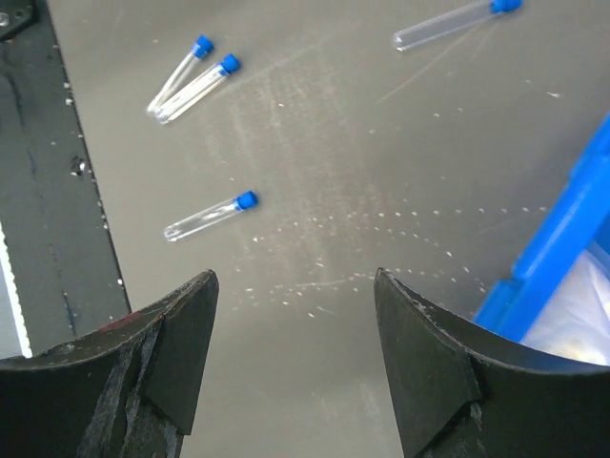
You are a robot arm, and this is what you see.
Judged by distance to the camera, the small vial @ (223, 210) versus the blue bin @ (575, 228) is farther.
The depth of the blue-capped test tube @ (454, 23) relative to the blue bin @ (575, 228), from the camera's perspective: farther.
With the blue bin @ (575, 228) as the reference, the small vial lies to the left in the picture.
Since the blue bin @ (575, 228) won't move, the blue-capped test tube must go to the right in the image to meet it.
Considering only the image's vertical axis, the way the small vial lies from the blue-capped test tube is down.
